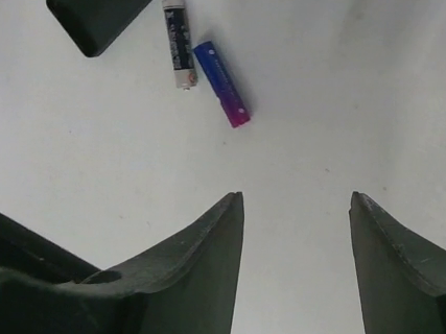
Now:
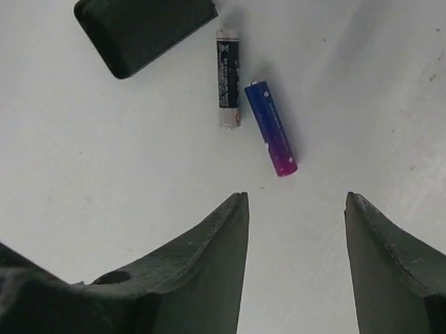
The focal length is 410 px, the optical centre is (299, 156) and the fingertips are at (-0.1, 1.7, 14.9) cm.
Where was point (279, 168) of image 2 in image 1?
[232, 119]
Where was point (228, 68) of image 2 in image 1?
[176, 33]
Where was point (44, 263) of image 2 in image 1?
[54, 238]
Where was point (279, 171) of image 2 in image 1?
[232, 122]
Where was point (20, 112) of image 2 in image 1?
[18, 100]
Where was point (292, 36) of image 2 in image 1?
out of view
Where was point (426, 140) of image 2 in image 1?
[365, 78]
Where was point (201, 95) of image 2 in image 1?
[159, 62]
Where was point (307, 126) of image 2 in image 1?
[254, 78]
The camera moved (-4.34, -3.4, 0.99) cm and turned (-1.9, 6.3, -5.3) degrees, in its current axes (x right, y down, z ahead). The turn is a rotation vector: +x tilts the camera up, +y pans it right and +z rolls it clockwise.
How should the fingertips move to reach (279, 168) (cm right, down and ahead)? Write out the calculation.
Same point in image 1: (232, 119)
Lens distortion: small
Corrected for the turn = (232, 119) rotated by (1.9, -6.3, 5.3) degrees = (189, 96)
Parallax in x = 189 − 279 = -90 px
Pixels from centre = 189 − 299 = -110 px
Depth = (focal length × move right − pixels from centre × move ahead) / parallax = (410 × (-4.34) − (-110) × 0.99) / (-90) = (-1779.4 − (-108.9)) / (-90) = -1670.5 / (-90) = 18.6 cm
Right of the camera = (x − centre x) × depth / focal length = (279 − 299) × 18.6 / 410 = -0.9 cm
Down from the camera = (y − centre y) × depth / focal length = (168 − 156) × 18.6 / 410 = 0.5 cm
Offset = (right, down, depth) − fingertips = (-0.9, 0.5, 18.6) − (-0.1, 1.7, 14.9) = (-0.8, -1.2, 3.7) cm
Would closing now pinch that exact spot? no
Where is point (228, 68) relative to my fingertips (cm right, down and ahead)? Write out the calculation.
Same point in image 1: (176, 33)
Lens distortion: small
Corrected for the turn = (176, 33) rotated by (1.9, -6.3, 5.3) degrees = (137, -1)
Parallax in x = 137 − 228 = -91 px
Pixels from centre = 137 − 299 = -162 px
Depth = (focal length × move right − pixels from centre × move ahead) / parallax = (410 × (-4.34) − (-162) × 0.99) / (-91) = (-1779.4 − (-160.38)) / (-91) = -1619.02 / (-91) = 17.8 cm
Right of the camera = (x − centre x) × depth / focal length = (228 − 299) × 17.8 / 410 = -3.1 cm
Down from the camera = (y − centre y) × depth / focal length = (68 − 156) × 17.8 / 410 = -3.8 cm
Offset = (right, down, depth) − fingertips = (-3.1, -3.8, 17.8) − (-0.1, 1.7, 14.9) = (-3.0, -5.5, 2.9) cm
Would closing now pinch that exact spot? no
